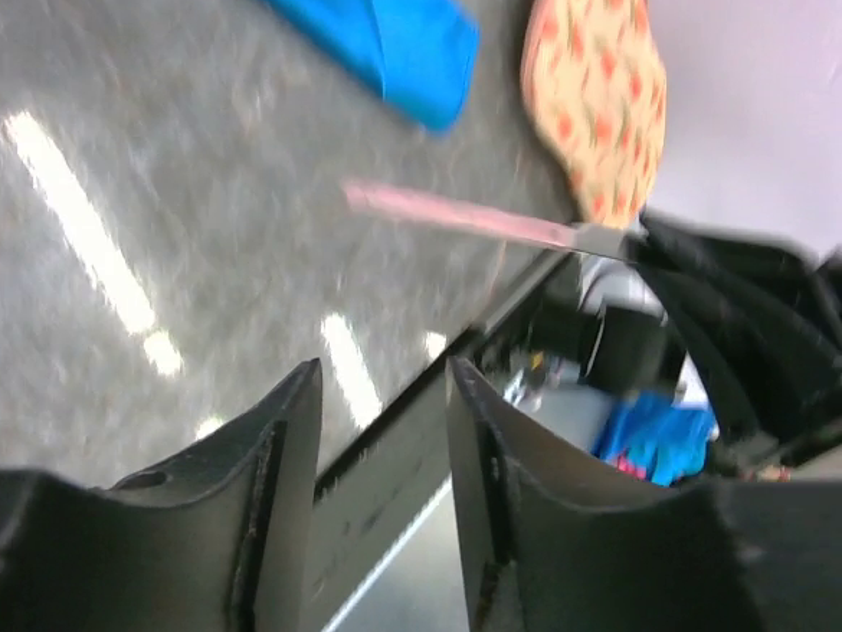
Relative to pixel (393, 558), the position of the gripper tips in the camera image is higher.
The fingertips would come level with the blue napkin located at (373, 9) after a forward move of 10 inches.
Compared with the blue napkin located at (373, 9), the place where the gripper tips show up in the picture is lower.
